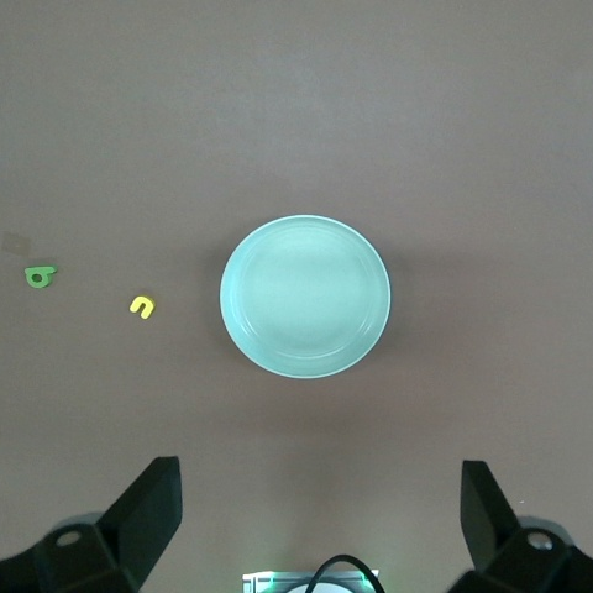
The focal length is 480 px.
Give the straight-line distance between the green plate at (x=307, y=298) and the tool tip. Answer in centimeters.
The separation between the fingertips and the green plate measures 42.5cm.

